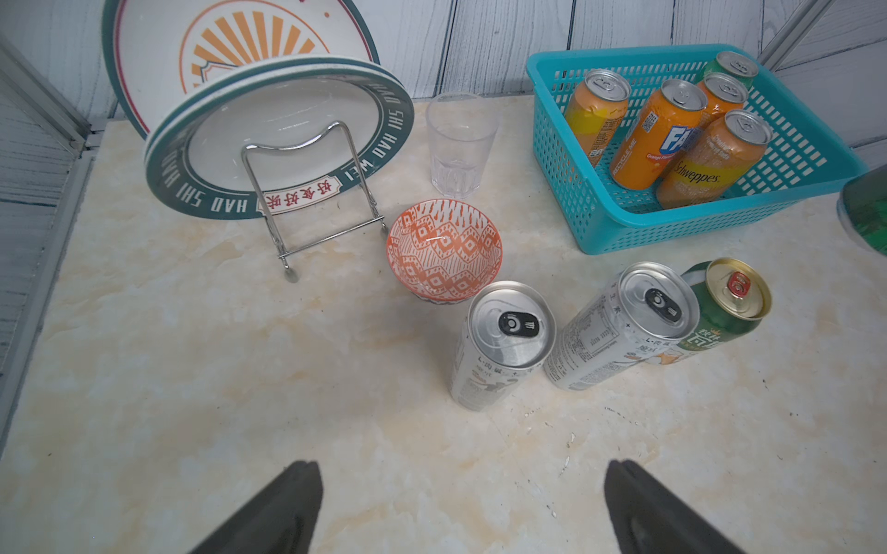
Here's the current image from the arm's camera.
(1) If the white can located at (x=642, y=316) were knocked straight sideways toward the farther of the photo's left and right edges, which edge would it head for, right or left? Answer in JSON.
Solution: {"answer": "left"}
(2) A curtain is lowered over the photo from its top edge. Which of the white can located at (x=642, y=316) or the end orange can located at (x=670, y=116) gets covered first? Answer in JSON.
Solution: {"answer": "the end orange can"}
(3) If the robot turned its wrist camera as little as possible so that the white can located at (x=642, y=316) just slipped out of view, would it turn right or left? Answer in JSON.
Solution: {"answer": "left"}
